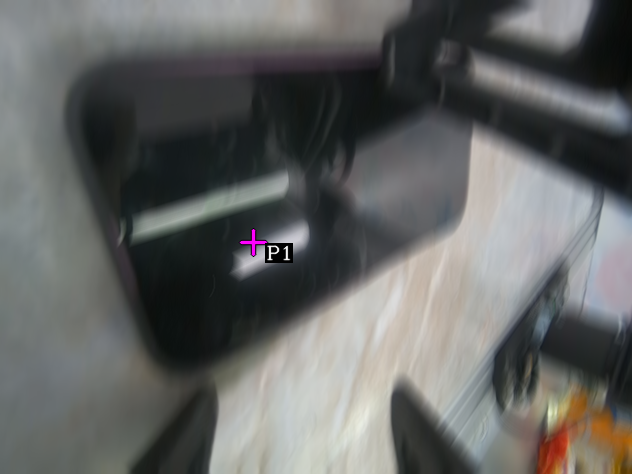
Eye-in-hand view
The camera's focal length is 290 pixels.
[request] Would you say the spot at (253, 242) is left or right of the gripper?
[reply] left
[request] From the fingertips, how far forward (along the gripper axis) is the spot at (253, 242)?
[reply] 1.9 cm
